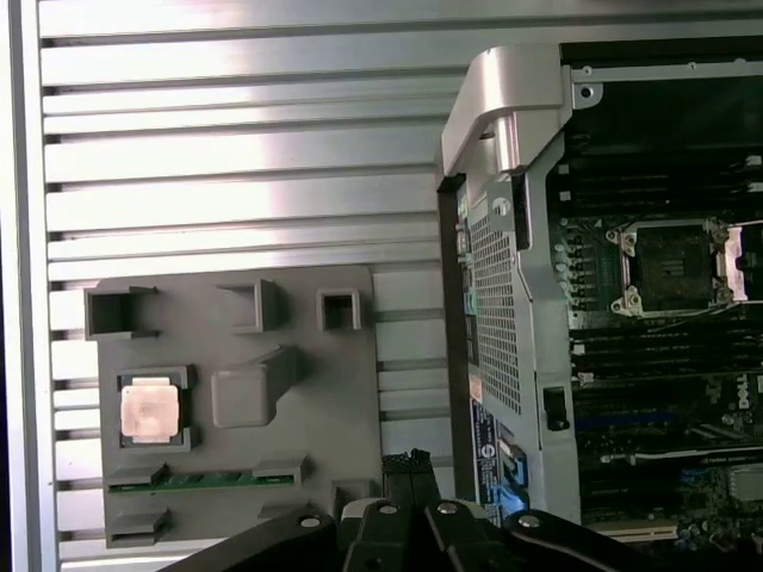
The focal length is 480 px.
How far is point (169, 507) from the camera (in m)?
0.367
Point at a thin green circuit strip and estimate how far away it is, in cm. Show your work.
Position in the image: (229, 479)
Endpoints: (119, 485), (292, 477)
Apparent span = √((292 − 119)² + (485 − 477)²) = 173 px
Actual span ≈ 12.7 cm
Distance from the camera = focal length × actual span ÷ apparent span = 480 × 12.7 ÷ 173 = 35.2 cm
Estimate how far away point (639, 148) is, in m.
0.357
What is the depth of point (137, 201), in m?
0.381
